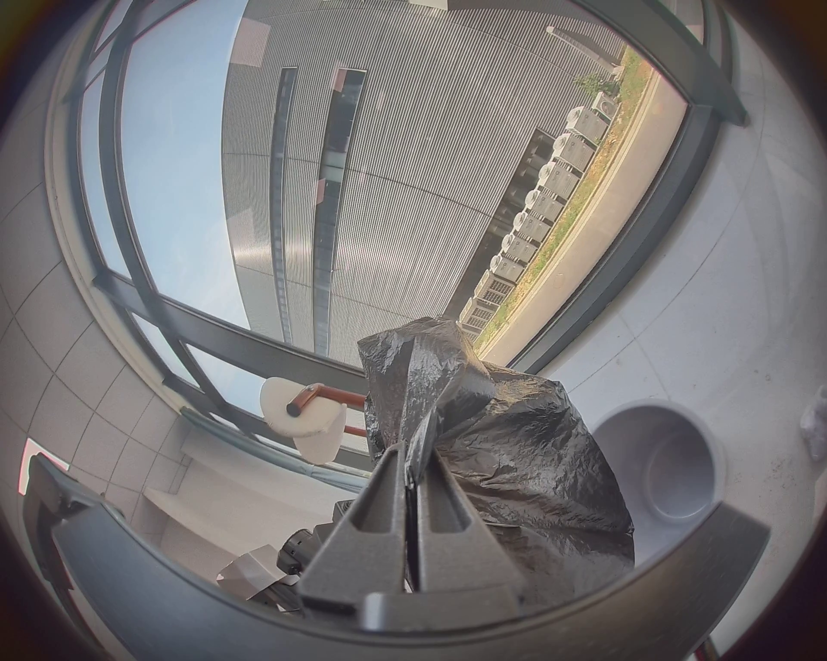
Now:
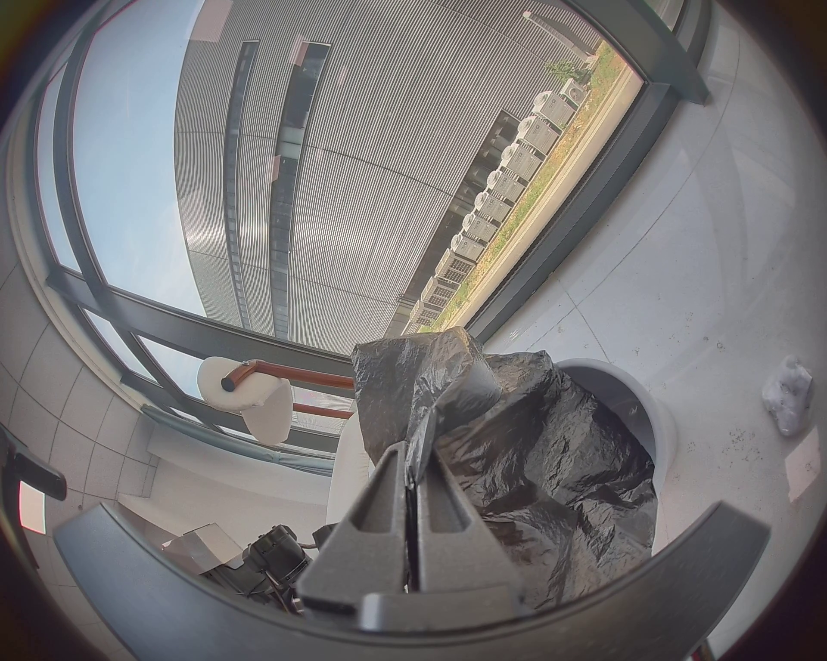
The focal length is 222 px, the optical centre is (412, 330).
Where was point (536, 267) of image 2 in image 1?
[594, 296]
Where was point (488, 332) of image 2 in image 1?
[541, 362]
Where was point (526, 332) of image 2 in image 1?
[582, 363]
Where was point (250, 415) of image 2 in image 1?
[296, 434]
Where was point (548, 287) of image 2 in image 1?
[605, 317]
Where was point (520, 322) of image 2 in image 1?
[576, 353]
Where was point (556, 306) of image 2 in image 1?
[614, 338]
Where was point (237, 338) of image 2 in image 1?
[281, 353]
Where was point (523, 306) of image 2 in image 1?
[579, 336]
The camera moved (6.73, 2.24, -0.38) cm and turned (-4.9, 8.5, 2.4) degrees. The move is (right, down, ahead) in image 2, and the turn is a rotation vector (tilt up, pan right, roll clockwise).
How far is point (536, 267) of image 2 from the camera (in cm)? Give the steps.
In image 1: (594, 296)
Lens distortion: too large to triangulate
Depth by eye ≈ 57.9 cm
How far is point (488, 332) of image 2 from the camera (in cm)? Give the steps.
In image 1: (541, 362)
Lens distortion: too large to triangulate
Depth by eye ≈ 75.3 cm
